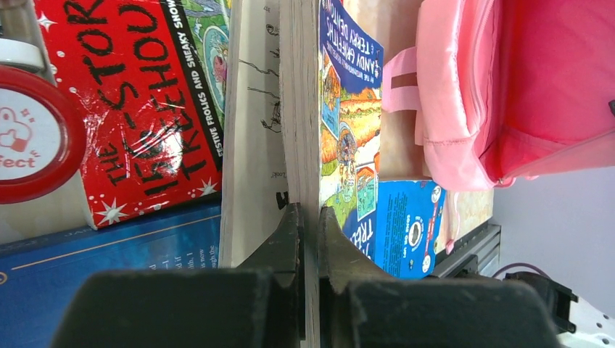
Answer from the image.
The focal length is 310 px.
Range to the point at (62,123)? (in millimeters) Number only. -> 85
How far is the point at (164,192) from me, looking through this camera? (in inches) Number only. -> 6.2
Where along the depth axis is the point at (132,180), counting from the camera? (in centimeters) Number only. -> 14.6
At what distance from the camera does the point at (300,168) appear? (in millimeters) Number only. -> 138
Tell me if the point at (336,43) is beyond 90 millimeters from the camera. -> yes
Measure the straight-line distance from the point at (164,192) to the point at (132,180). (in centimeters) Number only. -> 1.6
